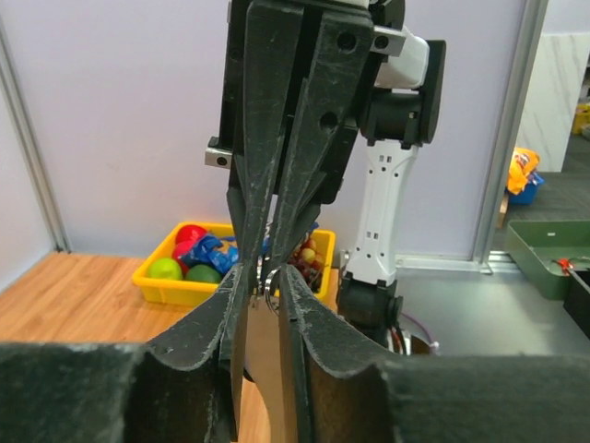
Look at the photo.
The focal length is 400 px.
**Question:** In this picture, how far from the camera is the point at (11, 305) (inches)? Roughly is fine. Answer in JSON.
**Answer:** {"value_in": 30}

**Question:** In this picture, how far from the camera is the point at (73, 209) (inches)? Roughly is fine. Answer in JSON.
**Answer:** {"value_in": 38}

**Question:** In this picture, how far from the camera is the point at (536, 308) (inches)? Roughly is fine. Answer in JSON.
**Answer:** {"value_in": 30}

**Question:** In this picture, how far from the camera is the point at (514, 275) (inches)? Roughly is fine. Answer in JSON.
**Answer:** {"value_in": 33}

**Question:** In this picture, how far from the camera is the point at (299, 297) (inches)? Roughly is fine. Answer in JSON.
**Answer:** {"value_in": 4}

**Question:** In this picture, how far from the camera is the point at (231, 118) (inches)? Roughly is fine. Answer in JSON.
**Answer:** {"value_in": 8}

